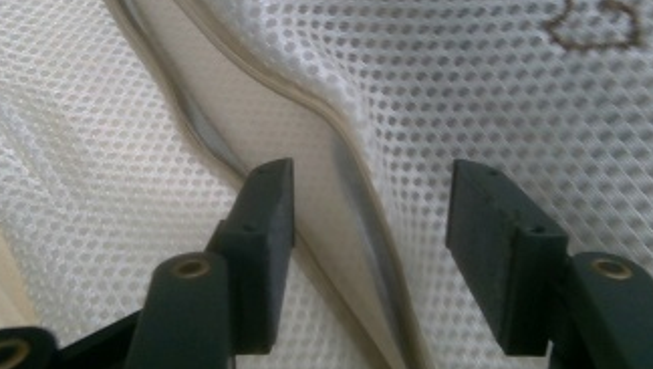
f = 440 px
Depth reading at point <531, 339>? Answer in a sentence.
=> The estimated depth of point <531, 339> from the camera is 71 mm.
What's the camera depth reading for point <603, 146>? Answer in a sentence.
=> The scene depth at point <603, 146> is 87 mm.
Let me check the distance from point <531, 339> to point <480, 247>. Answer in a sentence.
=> The vector from point <531, 339> to point <480, 247> has a length of 17 mm.
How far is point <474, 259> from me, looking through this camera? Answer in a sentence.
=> Looking through the camera, point <474, 259> is about 81 mm away.
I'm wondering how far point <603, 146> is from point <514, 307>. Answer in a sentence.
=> Point <514, 307> and point <603, 146> sit about 41 mm from each other.
